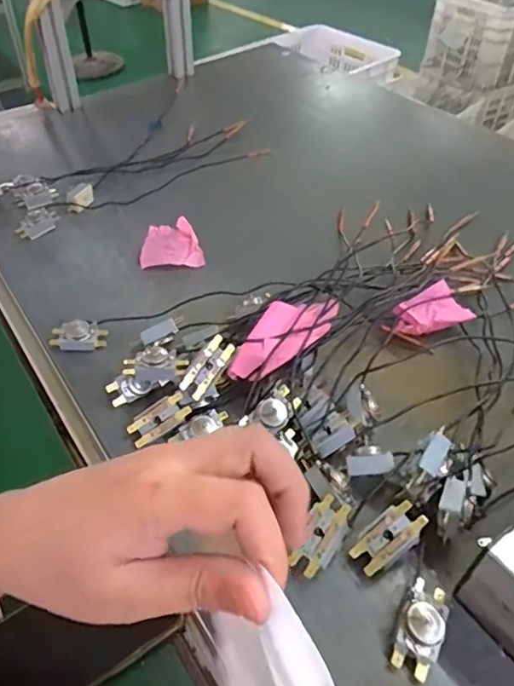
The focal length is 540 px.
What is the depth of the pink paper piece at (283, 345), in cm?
52.2
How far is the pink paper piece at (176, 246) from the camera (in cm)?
70.0
